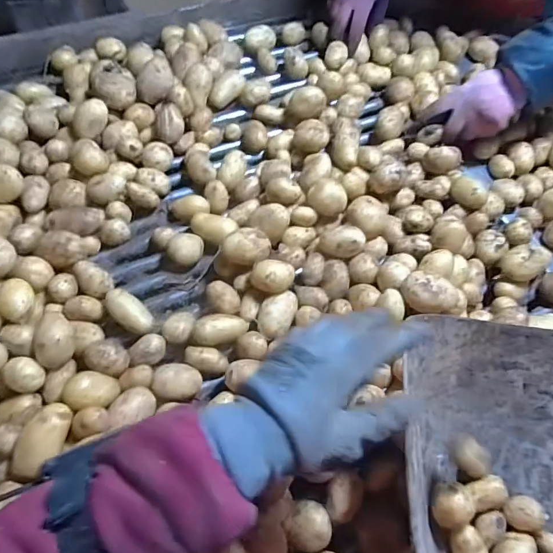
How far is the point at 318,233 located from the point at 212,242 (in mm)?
145

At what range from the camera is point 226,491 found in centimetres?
24.6

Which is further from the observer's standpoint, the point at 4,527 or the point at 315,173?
the point at 315,173

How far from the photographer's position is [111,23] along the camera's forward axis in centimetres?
71.3

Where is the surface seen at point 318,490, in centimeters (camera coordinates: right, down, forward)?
(4.2, 21.4, 41.5)

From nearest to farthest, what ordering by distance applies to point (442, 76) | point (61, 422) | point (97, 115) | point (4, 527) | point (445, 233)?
point (4, 527), point (61, 422), point (445, 233), point (97, 115), point (442, 76)

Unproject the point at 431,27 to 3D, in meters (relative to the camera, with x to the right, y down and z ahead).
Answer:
(0.326, -0.524, 0.874)

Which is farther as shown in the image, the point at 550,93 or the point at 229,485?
the point at 550,93

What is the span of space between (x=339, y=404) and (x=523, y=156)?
1.888 ft

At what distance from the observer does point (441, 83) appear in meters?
0.728

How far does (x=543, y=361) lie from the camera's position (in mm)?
390

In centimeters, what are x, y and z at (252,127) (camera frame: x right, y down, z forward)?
(-3.8, -23.3, 64.9)

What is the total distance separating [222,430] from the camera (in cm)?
26.5

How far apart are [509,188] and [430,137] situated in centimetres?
14.2

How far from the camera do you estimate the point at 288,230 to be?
56.0cm

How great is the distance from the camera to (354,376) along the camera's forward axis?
293 millimetres

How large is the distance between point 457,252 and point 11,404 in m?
0.553

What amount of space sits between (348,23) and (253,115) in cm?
24.0

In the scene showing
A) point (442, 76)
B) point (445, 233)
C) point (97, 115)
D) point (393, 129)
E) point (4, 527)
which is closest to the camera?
point (4, 527)

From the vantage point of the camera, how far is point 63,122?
62.4cm

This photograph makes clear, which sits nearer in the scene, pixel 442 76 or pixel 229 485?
pixel 229 485

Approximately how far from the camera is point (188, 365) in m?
0.473

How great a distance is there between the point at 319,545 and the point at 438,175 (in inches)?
20.44
